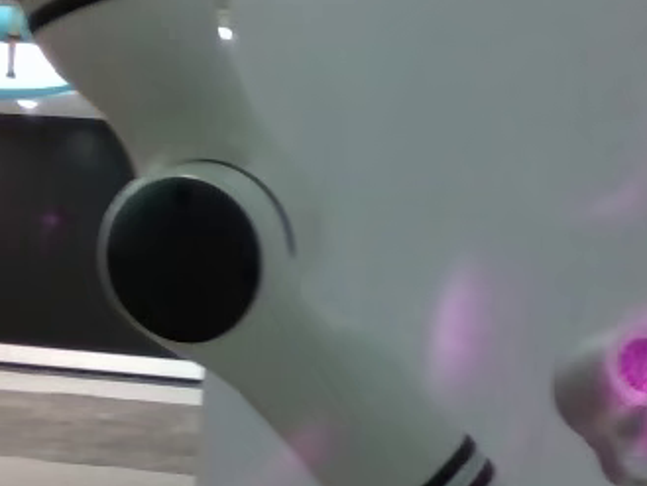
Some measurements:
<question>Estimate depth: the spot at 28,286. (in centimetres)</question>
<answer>714.4</answer>
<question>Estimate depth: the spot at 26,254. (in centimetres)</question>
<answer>715.3</answer>
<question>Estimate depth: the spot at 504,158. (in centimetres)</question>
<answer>75.7</answer>
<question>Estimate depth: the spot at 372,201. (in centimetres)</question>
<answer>77.6</answer>
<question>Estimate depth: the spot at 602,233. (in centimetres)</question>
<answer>74.0</answer>
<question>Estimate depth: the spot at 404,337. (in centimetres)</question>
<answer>76.7</answer>
